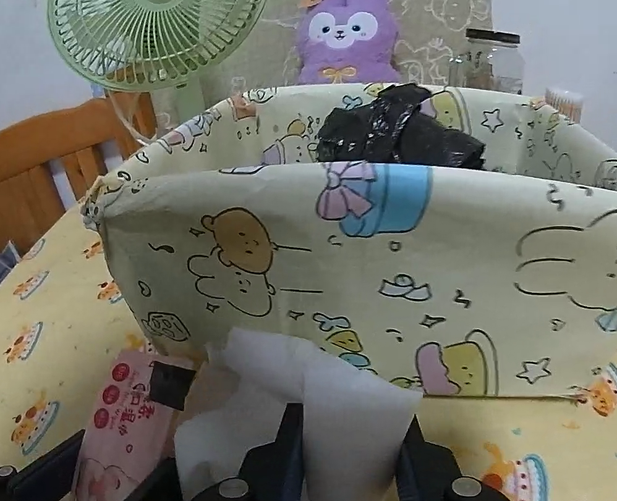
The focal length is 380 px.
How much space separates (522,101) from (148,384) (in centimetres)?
24.9

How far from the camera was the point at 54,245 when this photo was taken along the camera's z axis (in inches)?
12.87

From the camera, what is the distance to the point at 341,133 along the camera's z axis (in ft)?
0.58

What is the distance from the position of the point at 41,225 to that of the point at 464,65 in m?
0.90

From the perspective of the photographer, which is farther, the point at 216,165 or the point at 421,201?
the point at 216,165

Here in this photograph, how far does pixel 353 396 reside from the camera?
9.2 cm

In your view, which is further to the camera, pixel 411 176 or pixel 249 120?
pixel 249 120

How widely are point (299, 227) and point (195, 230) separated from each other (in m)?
0.03

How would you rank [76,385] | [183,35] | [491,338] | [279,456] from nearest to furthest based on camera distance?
[279,456], [491,338], [76,385], [183,35]

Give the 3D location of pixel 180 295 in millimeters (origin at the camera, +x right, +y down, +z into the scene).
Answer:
(-45, 15, 130)

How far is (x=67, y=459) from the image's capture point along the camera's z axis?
110mm

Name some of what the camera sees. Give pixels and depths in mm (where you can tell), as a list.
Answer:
- white soft cloth (327, 422): 92 mm
- clear jar (494, 60)
- cream cartoon-print fabric basket (352, 280): 111 mm
- crumpled black plastic bag (401, 134): 157 mm
- purple plush toy (345, 36): 437 mm

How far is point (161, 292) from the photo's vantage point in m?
0.13

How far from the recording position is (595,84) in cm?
46.1

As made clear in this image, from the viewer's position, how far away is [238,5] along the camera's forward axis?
1.055 ft

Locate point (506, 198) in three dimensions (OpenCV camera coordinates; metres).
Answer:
(0.049, -0.015, 0.086)

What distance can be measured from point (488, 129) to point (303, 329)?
170 mm

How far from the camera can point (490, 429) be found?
12.5cm
